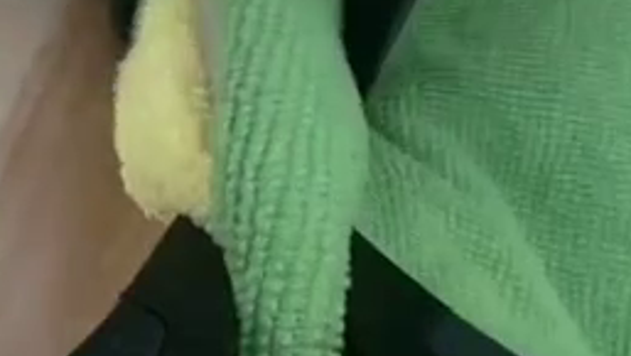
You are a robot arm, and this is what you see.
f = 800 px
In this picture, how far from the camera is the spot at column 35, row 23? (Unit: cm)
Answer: 16.2 centimetres.
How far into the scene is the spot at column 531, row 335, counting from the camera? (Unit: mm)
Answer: 160 millimetres.
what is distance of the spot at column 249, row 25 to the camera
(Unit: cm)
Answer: 10.9 centimetres.
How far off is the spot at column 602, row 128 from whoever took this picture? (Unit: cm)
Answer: 18.8 centimetres.
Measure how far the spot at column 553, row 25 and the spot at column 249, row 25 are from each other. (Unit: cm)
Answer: 10.8 centimetres.
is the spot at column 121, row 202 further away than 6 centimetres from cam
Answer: Yes.
